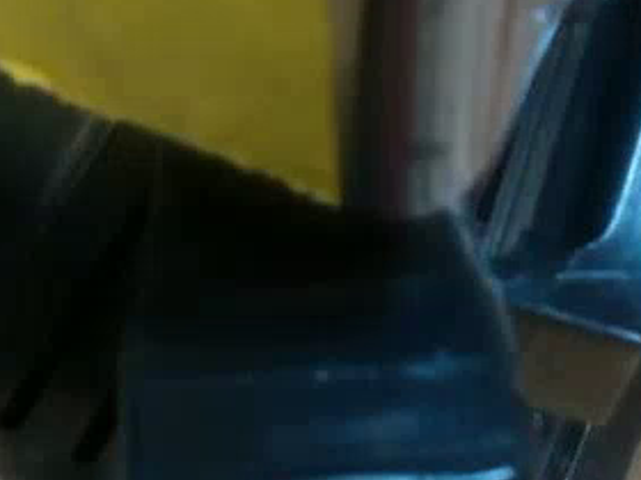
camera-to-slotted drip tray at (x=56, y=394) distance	25.7 cm
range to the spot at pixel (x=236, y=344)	8.6 cm
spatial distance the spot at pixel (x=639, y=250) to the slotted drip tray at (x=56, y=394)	14.0 cm
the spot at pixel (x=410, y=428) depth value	8.3 cm
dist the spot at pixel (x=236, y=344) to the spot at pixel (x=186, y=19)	2.2 cm
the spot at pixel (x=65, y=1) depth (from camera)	7.8 cm
